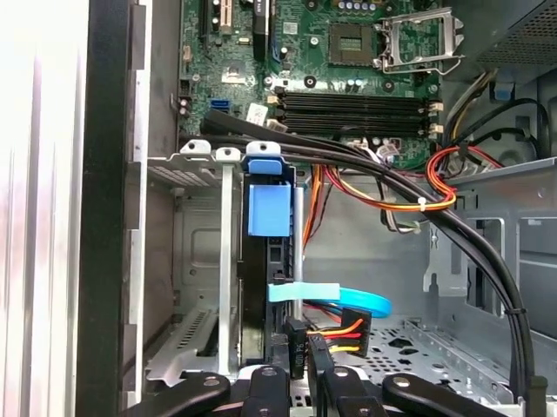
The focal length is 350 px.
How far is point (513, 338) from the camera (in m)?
0.201
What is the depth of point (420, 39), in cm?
32.7
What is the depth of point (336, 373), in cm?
11.1
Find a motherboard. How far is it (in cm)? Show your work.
Location: (306, 60)
Opposite edges: (180, 75), (438, 85)
Size in pixels = sqrt((438 - 180)**2 + (85 - 75)**2) = 258 px
Physical size ~ 24.4 cm
Distance from the camera = focal length * physical size / size in pixels = 350 * 24.4 / 258 = 33.1 cm
